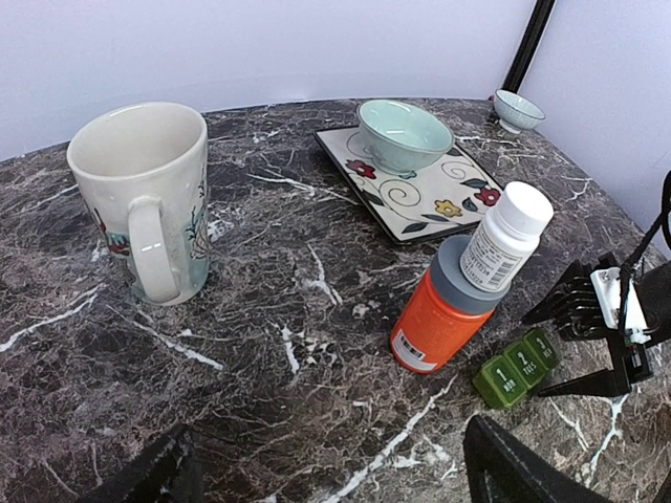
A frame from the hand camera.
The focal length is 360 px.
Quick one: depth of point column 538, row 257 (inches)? 15.2 in.
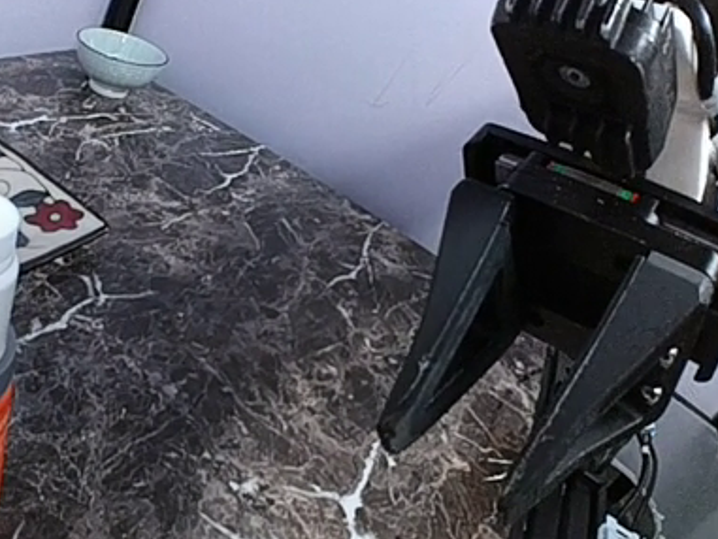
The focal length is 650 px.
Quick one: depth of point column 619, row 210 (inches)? 6.9 in.
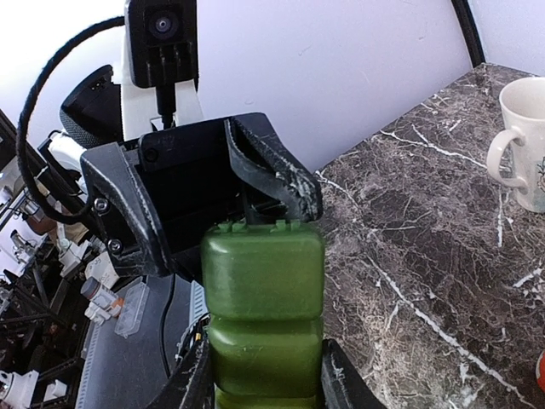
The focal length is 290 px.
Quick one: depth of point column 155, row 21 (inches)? 4.5 in.
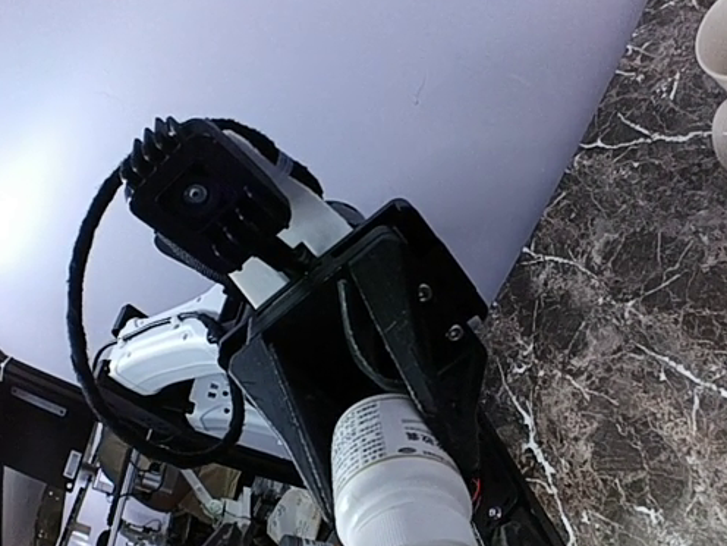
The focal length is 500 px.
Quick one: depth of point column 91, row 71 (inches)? 21.2 in.
